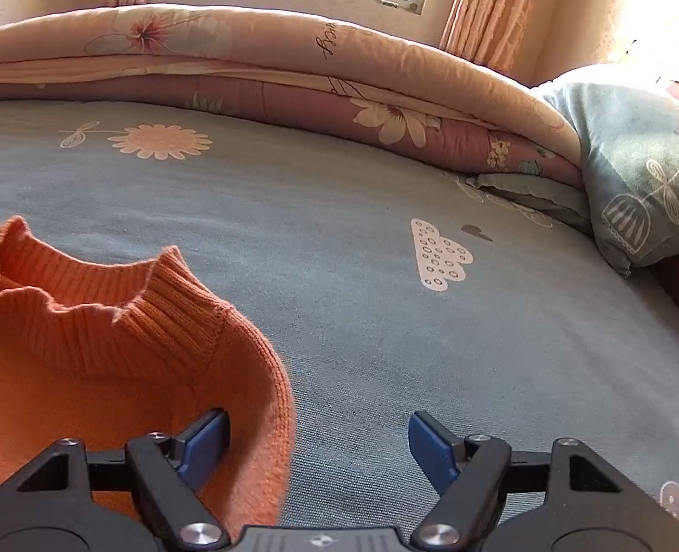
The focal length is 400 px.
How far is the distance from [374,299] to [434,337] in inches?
2.18

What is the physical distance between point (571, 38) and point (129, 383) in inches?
85.24

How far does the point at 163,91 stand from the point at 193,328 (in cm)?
65.5

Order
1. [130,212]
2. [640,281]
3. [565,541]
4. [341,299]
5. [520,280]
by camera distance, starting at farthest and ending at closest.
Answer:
1. [640,281]
2. [520,280]
3. [130,212]
4. [341,299]
5. [565,541]

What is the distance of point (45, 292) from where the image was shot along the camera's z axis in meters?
0.17

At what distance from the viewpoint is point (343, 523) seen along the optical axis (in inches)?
6.59

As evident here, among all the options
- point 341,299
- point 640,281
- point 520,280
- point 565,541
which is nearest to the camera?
point 565,541

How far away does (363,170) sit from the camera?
56.6cm

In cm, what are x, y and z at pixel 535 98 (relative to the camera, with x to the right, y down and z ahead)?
(37.5, -34.9, 65.8)

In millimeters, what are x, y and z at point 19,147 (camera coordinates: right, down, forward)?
(-446, -201, 420)

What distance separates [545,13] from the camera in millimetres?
1628

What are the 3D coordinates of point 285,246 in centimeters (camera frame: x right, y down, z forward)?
(-4.7, -2.6, 34.8)

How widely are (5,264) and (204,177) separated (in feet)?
0.94

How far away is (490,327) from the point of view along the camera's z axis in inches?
12.91

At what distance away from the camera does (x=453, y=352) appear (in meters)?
0.29

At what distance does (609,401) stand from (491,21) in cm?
200.6

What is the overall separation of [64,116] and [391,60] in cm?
56.8

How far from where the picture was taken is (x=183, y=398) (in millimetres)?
159

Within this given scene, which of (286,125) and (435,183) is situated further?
(286,125)

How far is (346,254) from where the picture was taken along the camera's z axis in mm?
360

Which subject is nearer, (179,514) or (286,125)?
(179,514)

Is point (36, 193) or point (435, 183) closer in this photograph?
point (36, 193)

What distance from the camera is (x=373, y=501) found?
18.0cm
